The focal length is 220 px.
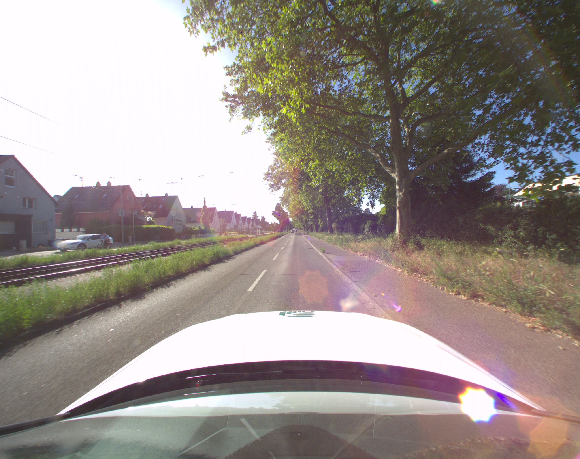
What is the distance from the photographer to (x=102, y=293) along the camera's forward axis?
487 cm

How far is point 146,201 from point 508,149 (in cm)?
6594

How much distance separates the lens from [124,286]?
5.40 m

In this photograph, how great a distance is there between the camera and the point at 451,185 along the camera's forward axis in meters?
16.7

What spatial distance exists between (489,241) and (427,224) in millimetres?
5373

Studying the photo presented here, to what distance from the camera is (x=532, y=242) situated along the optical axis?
9.06 meters

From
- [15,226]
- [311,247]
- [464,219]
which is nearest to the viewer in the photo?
[464,219]

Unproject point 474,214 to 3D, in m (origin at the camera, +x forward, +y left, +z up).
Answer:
(13.00, -10.83, 0.82)

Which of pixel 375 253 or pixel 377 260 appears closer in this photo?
pixel 377 260

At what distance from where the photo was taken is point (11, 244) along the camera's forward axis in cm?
2203

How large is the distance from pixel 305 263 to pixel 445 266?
5475 mm

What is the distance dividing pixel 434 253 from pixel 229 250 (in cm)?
1032

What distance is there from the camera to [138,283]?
5653mm

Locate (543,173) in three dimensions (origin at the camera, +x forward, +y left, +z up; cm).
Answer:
(370, -426, 92)

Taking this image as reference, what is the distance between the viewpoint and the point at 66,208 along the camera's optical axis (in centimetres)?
3416

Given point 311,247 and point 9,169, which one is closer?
point 311,247

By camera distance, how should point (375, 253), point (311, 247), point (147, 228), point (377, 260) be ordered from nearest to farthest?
point (377, 260) < point (375, 253) < point (311, 247) < point (147, 228)

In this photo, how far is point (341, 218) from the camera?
5475cm

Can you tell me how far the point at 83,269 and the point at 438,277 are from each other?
14.9 meters

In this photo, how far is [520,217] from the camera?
31.8 feet

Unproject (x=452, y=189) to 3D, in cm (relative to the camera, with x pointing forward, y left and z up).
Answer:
(1600, -1168, 282)

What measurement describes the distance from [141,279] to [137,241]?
3454 cm

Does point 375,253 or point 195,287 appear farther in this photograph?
point 375,253
